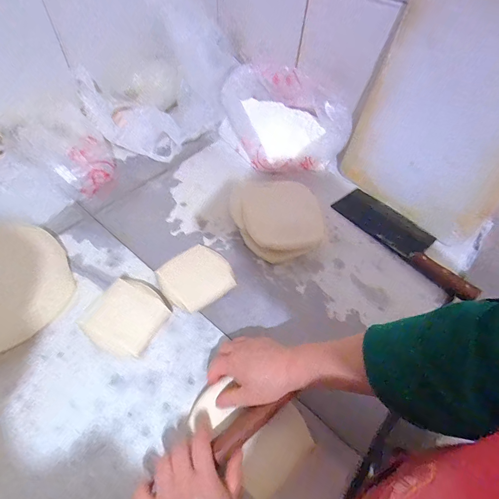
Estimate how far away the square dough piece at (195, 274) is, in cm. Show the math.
Edge pixels: (164, 296), (225, 259)
Actual size ≈ 11.8 cm
Size in pixels = √((225 − 164)² + (296 − 259)²) = 71 px
Focal length ≈ 300 px
Distance from the camera = focal length × actual size / size in pixels = 300 × 11.8 / 71 = 49.9 cm
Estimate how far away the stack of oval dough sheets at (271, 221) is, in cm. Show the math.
Edge pixels: (231, 217), (324, 217)
Actual size ≈ 18.3 cm
Size in pixels = 324 − 231 = 93 px
Distance from the camera = focal length × actual size / size in pixels = 300 × 18.3 / 93 = 59.0 cm
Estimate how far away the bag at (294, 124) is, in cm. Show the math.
Edge pixels: (227, 117), (351, 117)
Actual size ≈ 28.7 cm
Size in pixels = 351 − 227 = 124 px
Distance from the camera = focal length × actual size / size in pixels = 300 × 28.7 / 124 = 69.4 cm
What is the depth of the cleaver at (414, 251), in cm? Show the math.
Edge pixels: (346, 195), (479, 296)
Actual size ≈ 32.6 cm
Size in pixels = √((479 − 346)² + (296 − 195)²) = 167 px
Distance from the camera = focal length × actual size / size in pixels = 300 × 32.6 / 167 = 58.6 cm
